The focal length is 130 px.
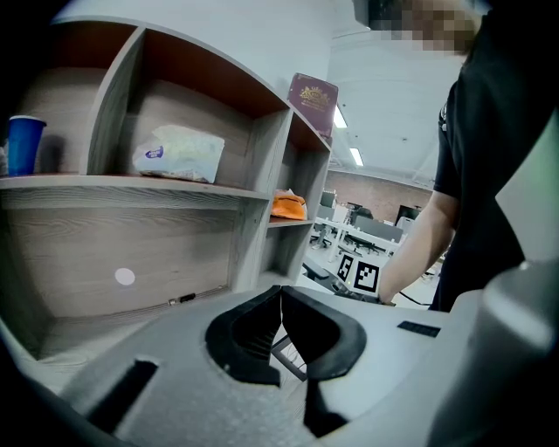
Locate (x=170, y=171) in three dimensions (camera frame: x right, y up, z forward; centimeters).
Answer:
(-16.3, 7.5, 15.9)

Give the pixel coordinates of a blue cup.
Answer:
[24,144]

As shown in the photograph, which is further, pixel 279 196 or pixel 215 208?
pixel 279 196

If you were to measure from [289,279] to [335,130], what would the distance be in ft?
12.099

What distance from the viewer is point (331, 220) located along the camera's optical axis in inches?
101.45

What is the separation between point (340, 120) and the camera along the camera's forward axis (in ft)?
5.877

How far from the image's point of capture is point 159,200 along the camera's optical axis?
21.5 cm

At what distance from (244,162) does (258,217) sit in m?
0.167

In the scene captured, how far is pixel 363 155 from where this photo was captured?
3.638m

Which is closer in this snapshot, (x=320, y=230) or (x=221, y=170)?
(x=221, y=170)

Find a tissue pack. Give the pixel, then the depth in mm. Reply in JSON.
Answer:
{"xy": [179, 153], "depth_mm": 149}

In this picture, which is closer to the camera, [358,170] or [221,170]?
[221,170]

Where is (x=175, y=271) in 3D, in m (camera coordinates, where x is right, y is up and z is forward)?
(-0.276, -0.132, 0.286)

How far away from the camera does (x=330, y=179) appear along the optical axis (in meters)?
4.985

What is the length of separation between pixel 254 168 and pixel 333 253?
107.43 inches

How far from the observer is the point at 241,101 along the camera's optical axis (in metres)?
0.238

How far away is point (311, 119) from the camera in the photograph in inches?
13.53

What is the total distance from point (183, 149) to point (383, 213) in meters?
5.339

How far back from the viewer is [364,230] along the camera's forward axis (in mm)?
2151

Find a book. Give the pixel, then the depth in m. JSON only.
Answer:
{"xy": [313, 100], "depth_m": 0.329}
